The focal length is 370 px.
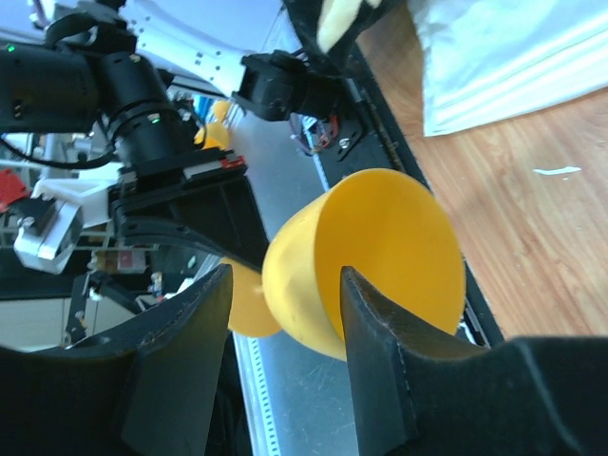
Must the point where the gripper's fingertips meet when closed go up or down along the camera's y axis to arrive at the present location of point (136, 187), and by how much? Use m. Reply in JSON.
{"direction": "up", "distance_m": 0.045}

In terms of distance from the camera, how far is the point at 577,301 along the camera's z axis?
284mm

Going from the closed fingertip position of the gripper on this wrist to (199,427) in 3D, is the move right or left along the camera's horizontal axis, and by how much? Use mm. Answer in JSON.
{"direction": "left", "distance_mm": 21}

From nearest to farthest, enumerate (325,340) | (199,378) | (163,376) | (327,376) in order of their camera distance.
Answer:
(163,376)
(199,378)
(325,340)
(327,376)

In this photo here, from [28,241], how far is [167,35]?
14.62 inches

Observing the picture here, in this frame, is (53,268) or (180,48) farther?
(180,48)

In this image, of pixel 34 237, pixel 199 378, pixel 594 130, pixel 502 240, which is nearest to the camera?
pixel 199 378

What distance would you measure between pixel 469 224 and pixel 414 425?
0.34 meters

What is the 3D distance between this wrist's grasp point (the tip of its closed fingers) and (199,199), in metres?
0.14

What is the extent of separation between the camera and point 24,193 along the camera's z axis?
0.719 ft

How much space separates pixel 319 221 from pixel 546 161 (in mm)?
263

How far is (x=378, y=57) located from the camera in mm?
491

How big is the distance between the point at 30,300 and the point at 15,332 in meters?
0.32

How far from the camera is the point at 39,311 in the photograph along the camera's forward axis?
3771 millimetres

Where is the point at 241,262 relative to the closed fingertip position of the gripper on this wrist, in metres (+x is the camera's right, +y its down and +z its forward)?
(-0.039, 0.009, 0.133)

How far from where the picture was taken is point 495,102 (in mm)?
336

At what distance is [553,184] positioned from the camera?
0.30m

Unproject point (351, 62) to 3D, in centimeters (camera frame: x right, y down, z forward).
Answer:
(5.6, -18.3, 41.2)

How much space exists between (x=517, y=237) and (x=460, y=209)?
0.06m

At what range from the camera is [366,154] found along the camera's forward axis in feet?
1.64

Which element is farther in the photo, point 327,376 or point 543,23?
point 327,376

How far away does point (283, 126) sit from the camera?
70.2cm

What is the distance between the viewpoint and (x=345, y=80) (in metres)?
0.54

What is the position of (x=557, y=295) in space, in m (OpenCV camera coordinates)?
(0.208, 0.057, 0.297)

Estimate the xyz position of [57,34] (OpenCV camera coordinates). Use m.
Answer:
(-0.193, -0.151, 0.289)

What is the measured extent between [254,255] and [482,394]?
25.2 cm

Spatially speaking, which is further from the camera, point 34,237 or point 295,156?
point 295,156
